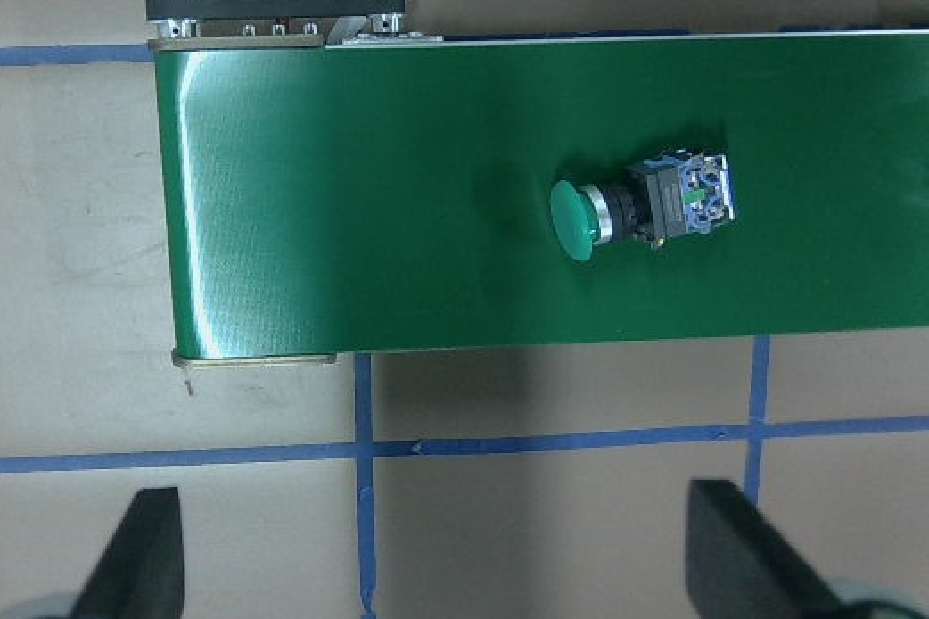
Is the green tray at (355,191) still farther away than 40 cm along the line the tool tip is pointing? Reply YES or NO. NO
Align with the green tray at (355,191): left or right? It's left for the green tray at (355,191).
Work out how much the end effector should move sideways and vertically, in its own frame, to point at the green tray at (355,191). The gripper should go 1.8 cm to the left and 3.7 cm up.
